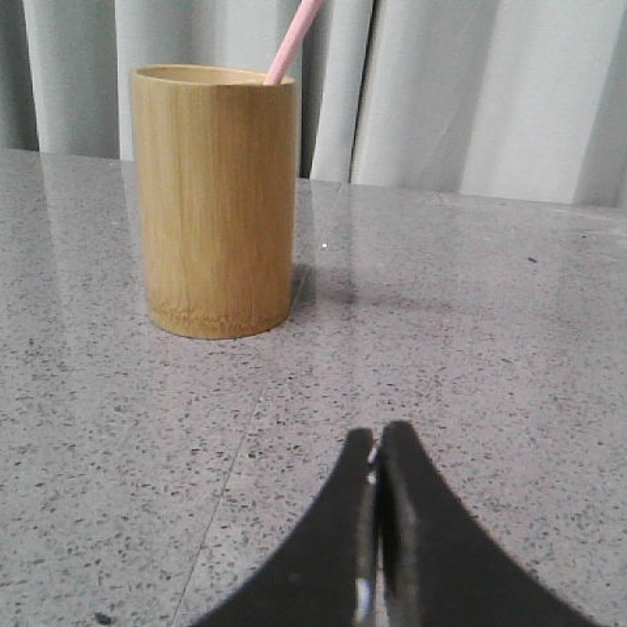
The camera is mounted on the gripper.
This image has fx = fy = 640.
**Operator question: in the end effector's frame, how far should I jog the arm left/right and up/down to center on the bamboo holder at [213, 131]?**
left 78 millimetres, then up 39 millimetres

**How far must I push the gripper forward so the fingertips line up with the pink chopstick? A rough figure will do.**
roughly 223 millimetres

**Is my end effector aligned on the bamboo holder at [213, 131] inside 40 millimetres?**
no

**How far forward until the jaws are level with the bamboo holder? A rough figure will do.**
roughly 203 millimetres

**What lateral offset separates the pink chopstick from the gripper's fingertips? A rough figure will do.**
left 45 millimetres

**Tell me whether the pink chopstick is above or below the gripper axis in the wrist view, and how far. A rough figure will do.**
up 73 millimetres

